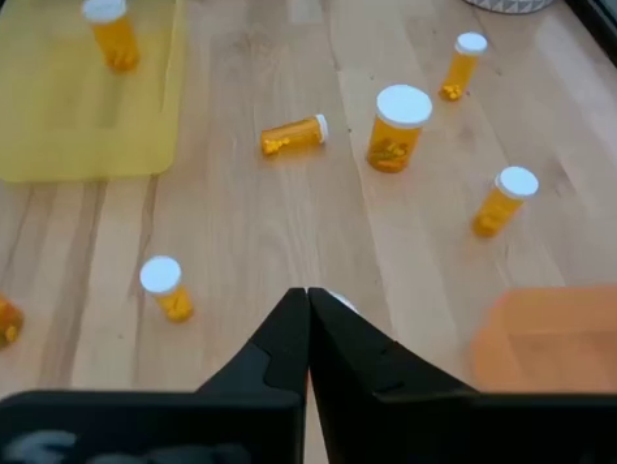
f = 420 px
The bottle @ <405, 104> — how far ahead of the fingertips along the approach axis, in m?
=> 0.258 meters
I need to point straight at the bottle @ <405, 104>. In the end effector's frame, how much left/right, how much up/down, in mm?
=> 103 millimeters to the right; 32 millimeters up
